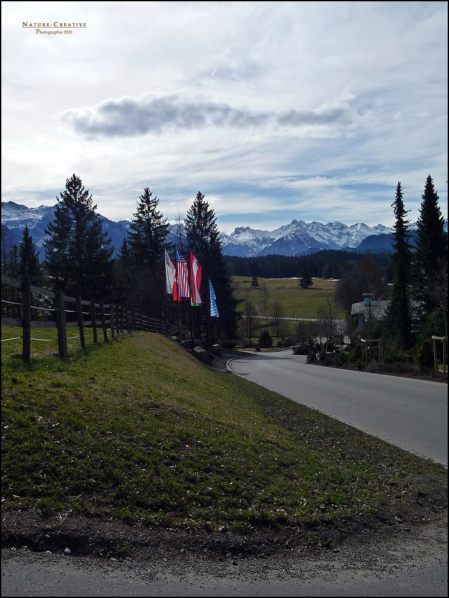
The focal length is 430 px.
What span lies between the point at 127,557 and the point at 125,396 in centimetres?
365

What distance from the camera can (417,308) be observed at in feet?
134

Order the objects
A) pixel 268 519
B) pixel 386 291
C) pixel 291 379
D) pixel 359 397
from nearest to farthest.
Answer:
pixel 268 519, pixel 359 397, pixel 291 379, pixel 386 291

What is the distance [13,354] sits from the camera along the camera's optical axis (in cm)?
845

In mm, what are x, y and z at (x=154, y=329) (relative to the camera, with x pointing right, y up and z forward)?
(-5129, -2248, 31625)

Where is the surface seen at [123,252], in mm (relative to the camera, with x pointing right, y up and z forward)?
(-14922, 6865, 64375)

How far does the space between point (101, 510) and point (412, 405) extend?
949cm

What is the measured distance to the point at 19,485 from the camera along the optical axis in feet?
13.8

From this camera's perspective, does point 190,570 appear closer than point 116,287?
Yes

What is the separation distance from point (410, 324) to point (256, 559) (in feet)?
132

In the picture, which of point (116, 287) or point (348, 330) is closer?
point (116, 287)

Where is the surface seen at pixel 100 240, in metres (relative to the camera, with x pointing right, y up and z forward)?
(-11.93, 5.64, 41.84)

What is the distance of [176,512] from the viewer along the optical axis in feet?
14.1

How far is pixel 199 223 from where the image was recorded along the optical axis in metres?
58.2

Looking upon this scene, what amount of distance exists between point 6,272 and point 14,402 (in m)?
47.8

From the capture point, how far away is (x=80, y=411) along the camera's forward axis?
5.86 m

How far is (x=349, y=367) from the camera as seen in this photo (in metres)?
26.4

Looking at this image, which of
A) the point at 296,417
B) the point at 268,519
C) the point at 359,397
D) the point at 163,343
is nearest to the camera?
the point at 268,519

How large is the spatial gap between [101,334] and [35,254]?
126 feet

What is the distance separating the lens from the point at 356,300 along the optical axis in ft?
261

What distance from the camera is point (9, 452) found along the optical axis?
4.55 metres

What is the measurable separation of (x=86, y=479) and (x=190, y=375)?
10.1 meters
